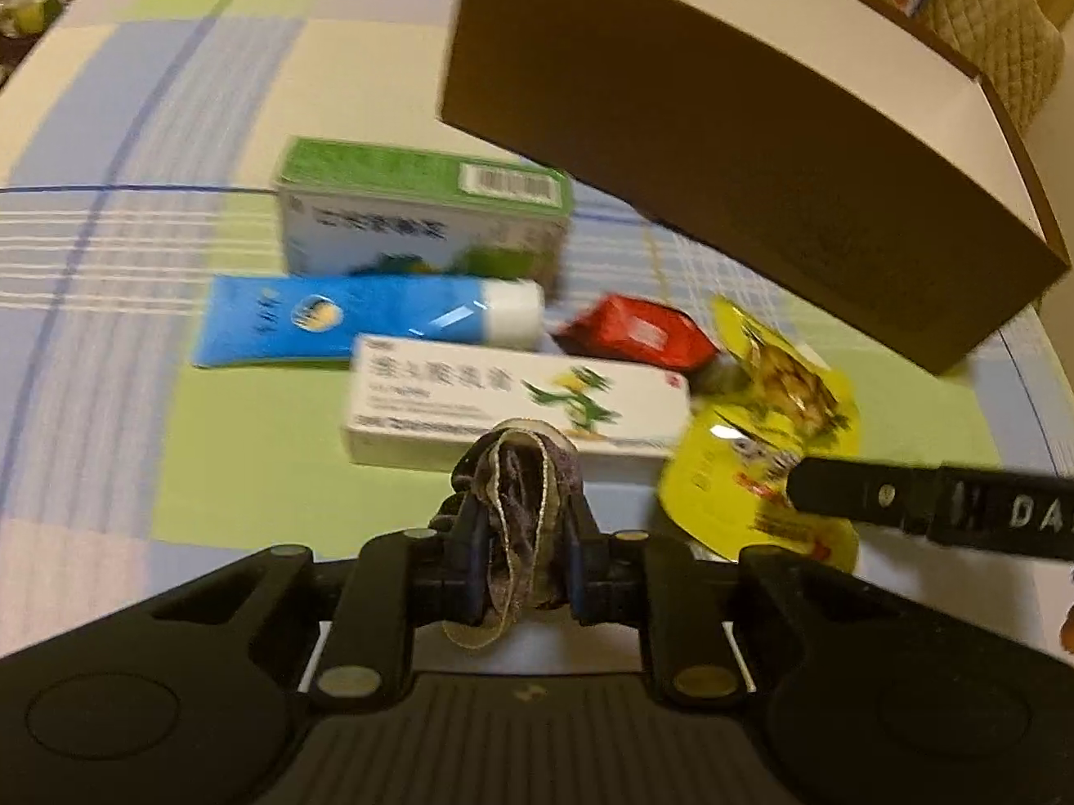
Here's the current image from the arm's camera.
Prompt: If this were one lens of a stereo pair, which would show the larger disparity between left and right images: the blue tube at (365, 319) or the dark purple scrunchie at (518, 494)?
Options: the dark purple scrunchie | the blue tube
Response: the dark purple scrunchie

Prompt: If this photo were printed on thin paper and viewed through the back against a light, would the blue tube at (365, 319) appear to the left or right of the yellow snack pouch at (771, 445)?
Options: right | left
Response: right

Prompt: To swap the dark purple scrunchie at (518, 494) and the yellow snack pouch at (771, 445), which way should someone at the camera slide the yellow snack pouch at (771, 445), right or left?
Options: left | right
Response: left

